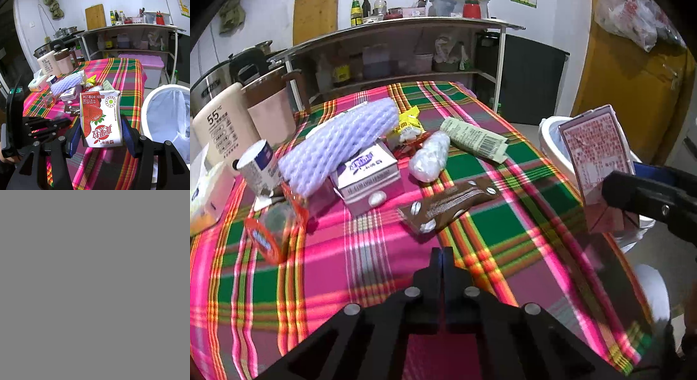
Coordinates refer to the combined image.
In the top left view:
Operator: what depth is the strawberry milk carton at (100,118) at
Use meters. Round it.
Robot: 0.10
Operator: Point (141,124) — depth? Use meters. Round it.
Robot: 0.15
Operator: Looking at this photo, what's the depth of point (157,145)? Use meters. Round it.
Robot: 0.06
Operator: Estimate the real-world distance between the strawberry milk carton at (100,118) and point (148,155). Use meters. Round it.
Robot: 0.07
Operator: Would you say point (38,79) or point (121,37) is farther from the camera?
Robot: point (121,37)
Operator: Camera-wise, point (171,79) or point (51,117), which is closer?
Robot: point (51,117)
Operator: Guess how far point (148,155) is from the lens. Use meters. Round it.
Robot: 0.05
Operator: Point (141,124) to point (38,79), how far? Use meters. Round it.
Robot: 0.50
